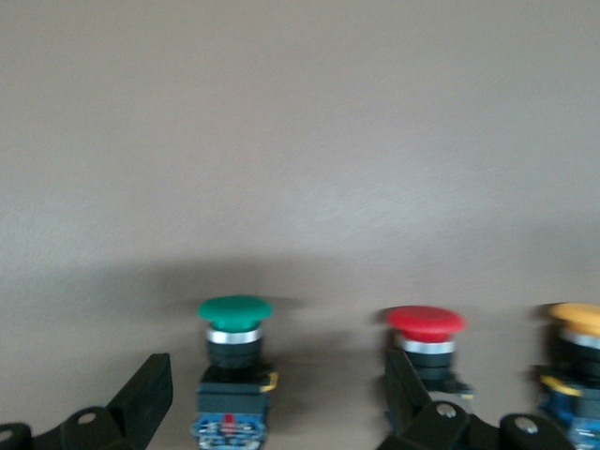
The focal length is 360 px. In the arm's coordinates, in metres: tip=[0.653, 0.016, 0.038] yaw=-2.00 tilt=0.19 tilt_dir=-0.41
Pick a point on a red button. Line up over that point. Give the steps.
Red button: pixel (424, 323)
Where the gripper would land: (282, 336)
Error right in the picture ≈ 0.072 m
Error up in the picture ≈ 0.011 m
Picture right, in the arm's axes = (cos(yaw), sin(yaw)) = (cos(-2.00), sin(-2.00)) = (-0.416, -0.909)
Picture up, in the arm's axes = (-sin(yaw), cos(yaw)) = (0.909, -0.416)
Move = error right · picture right + error up · picture up = 0.072 · (-0.416, -0.909) + 0.011 · (0.909, -0.416) = (-0.020, -0.070) m
Goal = tip + move = (0.653, 0.016) + (-0.020, -0.070) = (0.633, -0.054) m
Distance to move = √((-0.020)² + (-0.070)²) = 0.073 m
Already lined up (within 0.02 m)? 0.073 ≥ 0.02, so no
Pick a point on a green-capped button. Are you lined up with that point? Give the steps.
Green-capped button: pixel (234, 313)
Where the gripper would land: (282, 336)
Error right in the picture ≈ -0.022 m
Error up in the picture ≈ 0.017 m
Picture right, in the arm's axes = (cos(yaw), sin(yaw)) = (cos(-2.00), sin(-2.00)) = (-0.416, -0.909)
Picture up, in the arm's axes = (-sin(yaw), cos(yaw)) = (0.909, -0.416)
Move = error right · picture right + error up · picture up = -0.022 · (-0.416, -0.909) + 0.017 · (0.909, -0.416) = (0.025, 0.013) m
Goal = tip + move = (0.653, 0.016) + (0.025, 0.013) = (0.678, 0.029) m
Distance to move = √(0.025² + 0.013²) = 0.028 m
Lined up (within 0.02 m)? 0.028 ≥ 0.02, so no
